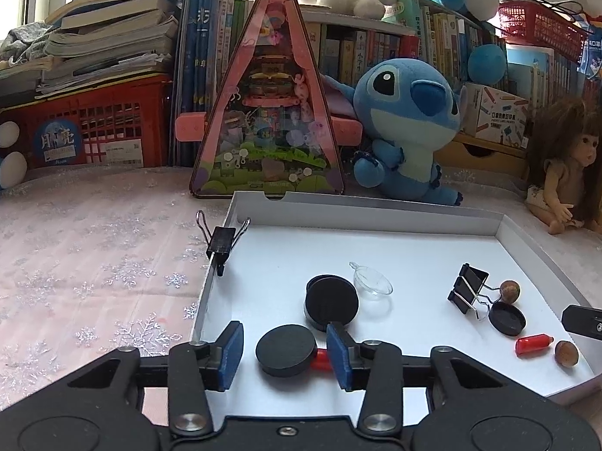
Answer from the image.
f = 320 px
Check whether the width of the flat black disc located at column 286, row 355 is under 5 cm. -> yes
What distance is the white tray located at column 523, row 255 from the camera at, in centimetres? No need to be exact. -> roughly 27 cm
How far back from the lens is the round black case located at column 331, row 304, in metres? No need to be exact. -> roughly 0.20 m
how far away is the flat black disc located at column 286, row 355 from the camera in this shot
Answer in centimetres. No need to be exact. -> roughly 16 cm
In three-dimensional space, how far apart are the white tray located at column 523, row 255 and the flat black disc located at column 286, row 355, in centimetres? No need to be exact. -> roughly 28 cm
